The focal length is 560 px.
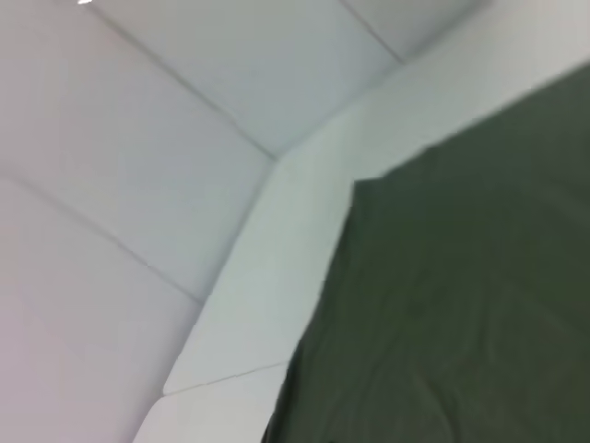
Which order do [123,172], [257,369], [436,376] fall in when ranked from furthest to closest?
[123,172]
[257,369]
[436,376]

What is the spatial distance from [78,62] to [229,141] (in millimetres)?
331

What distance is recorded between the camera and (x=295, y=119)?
1.176m

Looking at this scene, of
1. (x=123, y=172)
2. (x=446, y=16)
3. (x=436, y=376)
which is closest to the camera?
(x=436, y=376)

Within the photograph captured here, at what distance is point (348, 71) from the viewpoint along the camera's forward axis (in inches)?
41.03

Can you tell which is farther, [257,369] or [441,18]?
[441,18]

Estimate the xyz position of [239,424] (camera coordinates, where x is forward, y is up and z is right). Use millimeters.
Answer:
(669, -238, -73)

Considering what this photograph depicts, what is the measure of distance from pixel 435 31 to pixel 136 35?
1.921ft

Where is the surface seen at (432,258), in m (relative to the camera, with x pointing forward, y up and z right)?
(0.558, -0.035, 0.132)

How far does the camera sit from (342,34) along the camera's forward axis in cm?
98.3

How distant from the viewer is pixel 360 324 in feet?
1.928

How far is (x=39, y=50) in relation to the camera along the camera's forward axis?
102.5 centimetres

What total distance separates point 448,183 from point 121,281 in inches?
24.61

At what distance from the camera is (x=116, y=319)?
96.5 centimetres

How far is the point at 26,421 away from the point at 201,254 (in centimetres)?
41.3

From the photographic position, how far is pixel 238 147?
1.236 meters

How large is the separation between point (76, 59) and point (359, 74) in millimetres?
533

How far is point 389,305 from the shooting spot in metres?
0.567

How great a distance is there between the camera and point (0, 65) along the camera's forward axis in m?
0.974

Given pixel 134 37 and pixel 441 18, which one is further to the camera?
pixel 134 37

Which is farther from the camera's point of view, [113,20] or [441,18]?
[113,20]

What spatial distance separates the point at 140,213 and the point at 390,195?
540 millimetres

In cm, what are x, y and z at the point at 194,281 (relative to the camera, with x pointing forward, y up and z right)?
(107.8, -11.0, -20.4)
